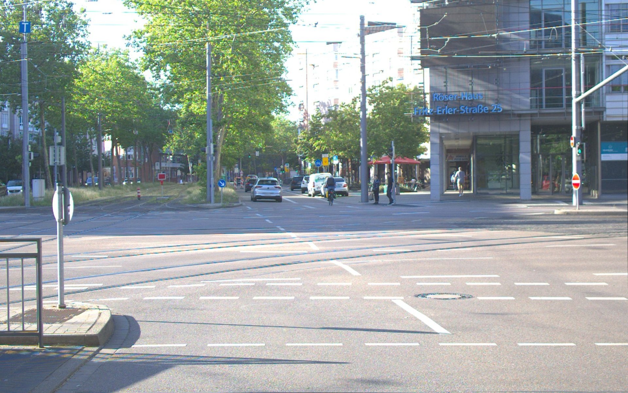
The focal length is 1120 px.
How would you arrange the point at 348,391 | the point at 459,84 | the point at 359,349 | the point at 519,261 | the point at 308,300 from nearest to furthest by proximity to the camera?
1. the point at 348,391
2. the point at 359,349
3. the point at 308,300
4. the point at 519,261
5. the point at 459,84

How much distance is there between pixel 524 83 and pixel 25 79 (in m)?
30.5

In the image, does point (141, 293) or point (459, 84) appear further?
point (459, 84)

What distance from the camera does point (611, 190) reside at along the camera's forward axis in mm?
62518

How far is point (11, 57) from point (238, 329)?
65614mm

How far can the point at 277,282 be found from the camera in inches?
644

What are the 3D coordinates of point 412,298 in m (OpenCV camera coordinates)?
(1.27, 1.34, 14.21)

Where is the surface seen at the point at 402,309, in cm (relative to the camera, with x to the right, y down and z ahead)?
(107, 137, 1319)

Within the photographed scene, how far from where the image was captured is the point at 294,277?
17.2 metres

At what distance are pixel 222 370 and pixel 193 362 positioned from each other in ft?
1.43

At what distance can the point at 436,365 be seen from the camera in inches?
362

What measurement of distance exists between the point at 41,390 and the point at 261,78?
69.3 metres

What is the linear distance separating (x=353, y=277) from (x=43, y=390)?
30.7ft

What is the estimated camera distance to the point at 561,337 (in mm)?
10849

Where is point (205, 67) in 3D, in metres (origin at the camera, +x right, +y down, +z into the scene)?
(-6.41, -7.51, 67.83)

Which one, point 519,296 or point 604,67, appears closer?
point 519,296

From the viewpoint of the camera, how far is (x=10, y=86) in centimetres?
6927

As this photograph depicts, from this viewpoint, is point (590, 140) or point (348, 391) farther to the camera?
point (590, 140)

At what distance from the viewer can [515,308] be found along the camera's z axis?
13290mm

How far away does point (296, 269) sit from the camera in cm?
1895

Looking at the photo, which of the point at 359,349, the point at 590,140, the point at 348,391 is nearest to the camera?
the point at 348,391

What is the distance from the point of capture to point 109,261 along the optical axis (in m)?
20.8

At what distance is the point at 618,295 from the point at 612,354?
504cm
